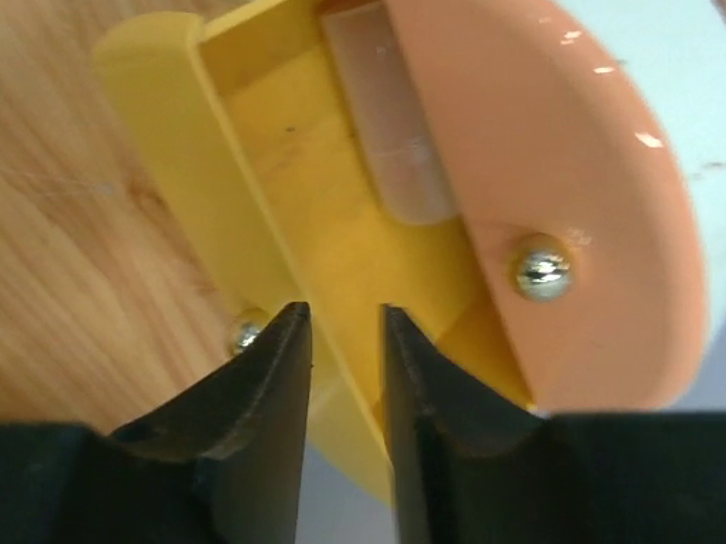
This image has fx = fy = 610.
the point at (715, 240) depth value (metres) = 0.186
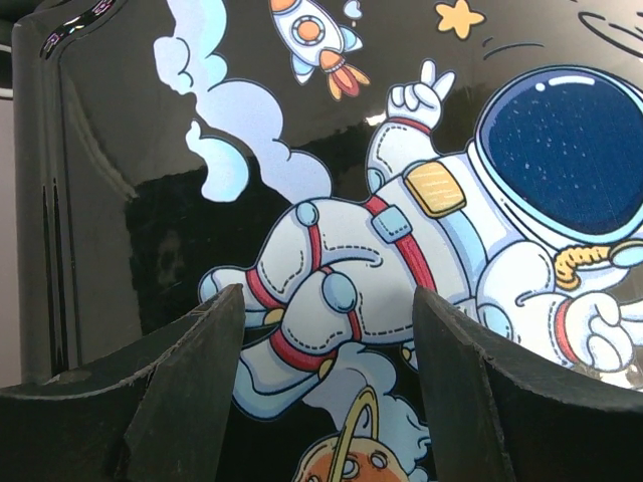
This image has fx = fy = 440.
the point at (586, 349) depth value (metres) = 0.143
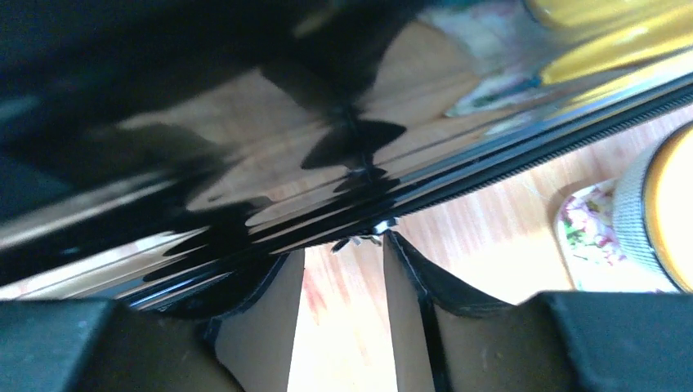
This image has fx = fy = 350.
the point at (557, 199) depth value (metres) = 0.241
